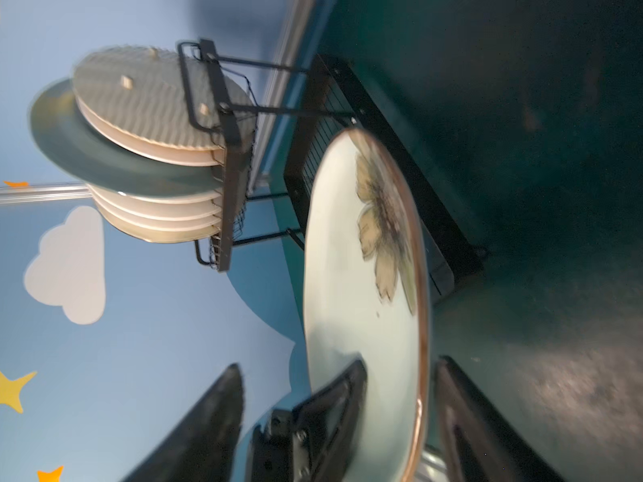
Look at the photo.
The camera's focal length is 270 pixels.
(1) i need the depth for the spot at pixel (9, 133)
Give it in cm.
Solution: 57.9 cm from the camera.
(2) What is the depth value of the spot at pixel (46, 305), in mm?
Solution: It's roughly 729 mm from the lens.
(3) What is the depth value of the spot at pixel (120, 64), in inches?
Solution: Somewhere near 10.9 in.
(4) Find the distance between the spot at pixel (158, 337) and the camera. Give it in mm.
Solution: Somewhere near 801 mm.
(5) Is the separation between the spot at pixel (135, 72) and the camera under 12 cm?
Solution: No
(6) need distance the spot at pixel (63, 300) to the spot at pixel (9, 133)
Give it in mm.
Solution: Somewhere around 392 mm.
